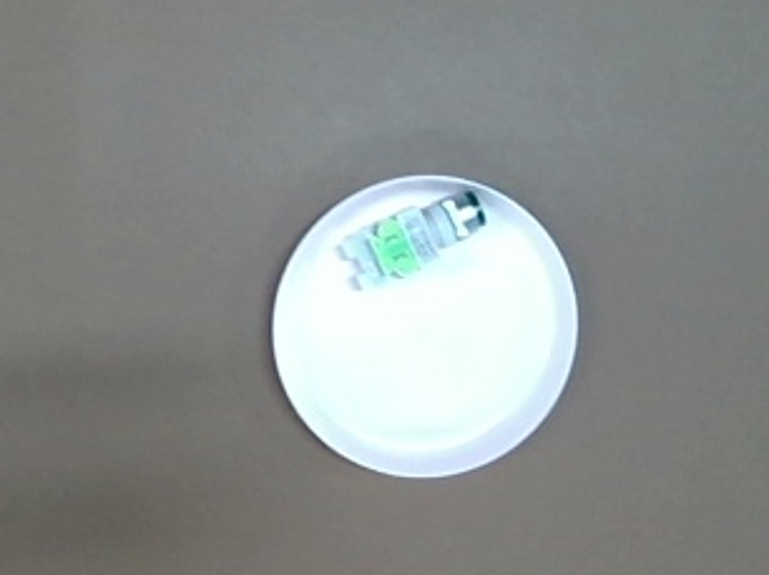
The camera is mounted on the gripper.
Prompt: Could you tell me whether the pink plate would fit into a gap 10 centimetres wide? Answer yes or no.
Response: No

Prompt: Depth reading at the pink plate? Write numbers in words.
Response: Sixty centimetres

